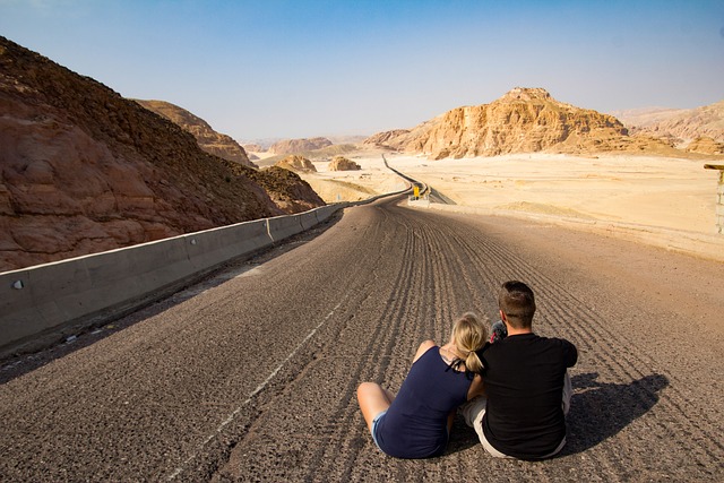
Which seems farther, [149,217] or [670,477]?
[149,217]

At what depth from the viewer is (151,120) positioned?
16984 millimetres

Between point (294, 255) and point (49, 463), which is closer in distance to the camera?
point (49, 463)

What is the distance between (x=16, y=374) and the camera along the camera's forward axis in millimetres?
4828

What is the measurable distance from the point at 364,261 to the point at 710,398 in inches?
294

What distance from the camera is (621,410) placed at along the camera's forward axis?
3934mm

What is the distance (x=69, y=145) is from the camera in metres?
11.1

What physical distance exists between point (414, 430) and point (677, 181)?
2434 inches

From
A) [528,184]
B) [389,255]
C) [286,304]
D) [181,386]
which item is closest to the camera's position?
[181,386]

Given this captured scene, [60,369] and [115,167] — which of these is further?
[115,167]

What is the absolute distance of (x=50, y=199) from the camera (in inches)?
392

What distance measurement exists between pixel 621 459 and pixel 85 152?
1241cm

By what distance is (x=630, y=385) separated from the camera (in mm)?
4395

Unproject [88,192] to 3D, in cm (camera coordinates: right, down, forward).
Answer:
(-628, -112, 1086)

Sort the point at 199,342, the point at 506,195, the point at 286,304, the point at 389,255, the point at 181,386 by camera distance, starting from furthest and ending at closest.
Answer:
the point at 506,195, the point at 389,255, the point at 286,304, the point at 199,342, the point at 181,386

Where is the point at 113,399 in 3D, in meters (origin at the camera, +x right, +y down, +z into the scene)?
(-2.20, 1.41, 4.20)

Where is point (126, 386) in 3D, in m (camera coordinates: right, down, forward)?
(-2.23, 1.37, 4.46)

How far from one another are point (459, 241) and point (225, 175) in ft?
34.7

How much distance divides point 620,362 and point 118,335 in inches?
232

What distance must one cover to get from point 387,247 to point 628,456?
10216 mm

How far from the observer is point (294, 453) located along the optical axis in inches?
133

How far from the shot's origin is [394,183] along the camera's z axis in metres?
78.8

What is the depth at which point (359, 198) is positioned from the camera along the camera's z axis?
199 ft
